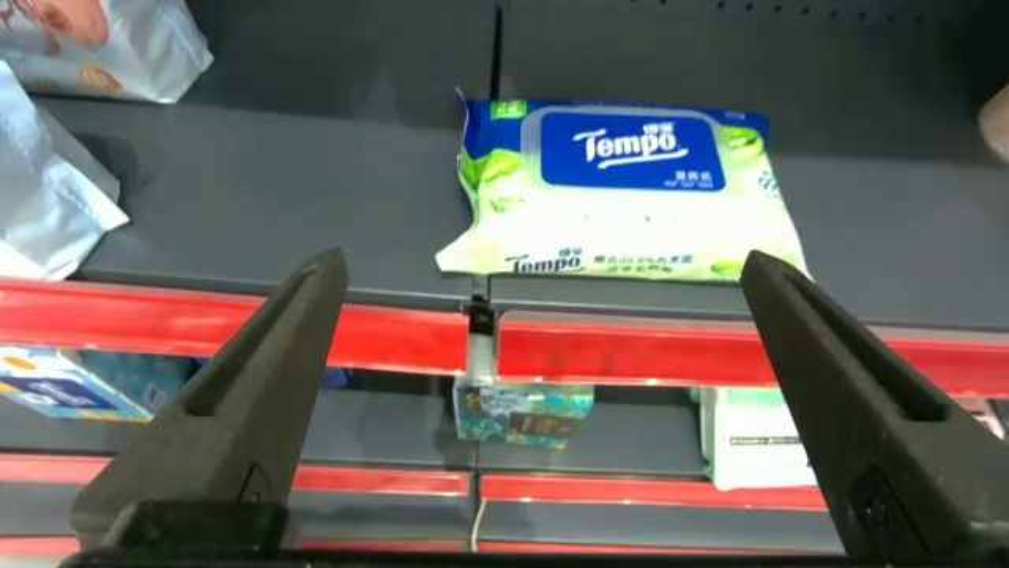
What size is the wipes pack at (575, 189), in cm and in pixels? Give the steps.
Real size ~ 17.5 cm
Edge pixels: (464, 186), (779, 195)
Size in the image = sqrt((779 - 464)**2 + (195 - 186)**2) = 315 px
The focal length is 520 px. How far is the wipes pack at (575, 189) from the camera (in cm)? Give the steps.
Distance from the camera = focal length * real size / size in the image = 520 * 17.5 / 315 = 28.9 cm
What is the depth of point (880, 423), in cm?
7.7
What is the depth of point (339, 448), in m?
0.65
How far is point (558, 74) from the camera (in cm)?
40.0
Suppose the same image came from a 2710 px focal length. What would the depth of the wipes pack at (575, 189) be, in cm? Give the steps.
Distance from the camera = focal length * real size / size in the image = 2710 * 17.5 / 315 = 150.6 cm
